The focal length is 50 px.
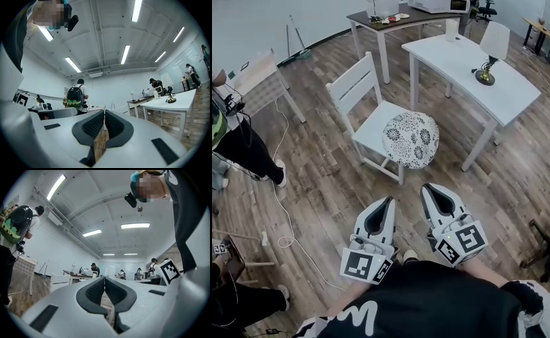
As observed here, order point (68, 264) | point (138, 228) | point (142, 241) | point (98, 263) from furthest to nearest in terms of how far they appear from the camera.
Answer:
point (98, 263) > point (142, 241) > point (68, 264) > point (138, 228)

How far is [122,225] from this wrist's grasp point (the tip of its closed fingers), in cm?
216.7

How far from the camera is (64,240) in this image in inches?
105.55

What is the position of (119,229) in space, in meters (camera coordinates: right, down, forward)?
(0.968, -1.531, 3.043)

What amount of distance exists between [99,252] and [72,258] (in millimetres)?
3325

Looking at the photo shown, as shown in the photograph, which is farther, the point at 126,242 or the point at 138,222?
the point at 126,242

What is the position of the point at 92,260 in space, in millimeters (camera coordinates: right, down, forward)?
(-1361, 820, 5468)

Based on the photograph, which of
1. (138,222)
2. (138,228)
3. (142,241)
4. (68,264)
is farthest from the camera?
(142,241)

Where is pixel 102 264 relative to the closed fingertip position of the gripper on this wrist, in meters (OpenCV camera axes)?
(-0.280, 1.465, 5.934)

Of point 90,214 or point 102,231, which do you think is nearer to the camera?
point 90,214

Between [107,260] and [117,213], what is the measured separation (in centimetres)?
493.9

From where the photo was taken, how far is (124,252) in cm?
563.2

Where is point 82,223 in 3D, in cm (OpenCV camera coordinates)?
(-142.6, -193.3, 279.5)

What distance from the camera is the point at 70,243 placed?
3086 mm

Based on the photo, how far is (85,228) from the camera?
3210mm

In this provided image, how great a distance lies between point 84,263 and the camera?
14.499 feet

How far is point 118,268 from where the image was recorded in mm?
5164

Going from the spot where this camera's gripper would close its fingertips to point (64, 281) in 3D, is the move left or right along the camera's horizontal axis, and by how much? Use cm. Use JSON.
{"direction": "left", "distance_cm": 59.5}

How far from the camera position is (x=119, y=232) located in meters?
3.29

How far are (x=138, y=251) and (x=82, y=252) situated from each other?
237.59 inches

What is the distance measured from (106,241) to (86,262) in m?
2.79

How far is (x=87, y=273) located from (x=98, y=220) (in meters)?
2.85

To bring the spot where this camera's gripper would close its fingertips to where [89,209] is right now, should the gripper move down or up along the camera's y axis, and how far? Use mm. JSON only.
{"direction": "up", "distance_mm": 2156}

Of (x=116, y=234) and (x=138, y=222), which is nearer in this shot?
(x=138, y=222)

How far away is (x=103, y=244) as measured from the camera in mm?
5058

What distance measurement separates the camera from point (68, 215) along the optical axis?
1.99 meters

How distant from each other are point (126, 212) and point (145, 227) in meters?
1.59
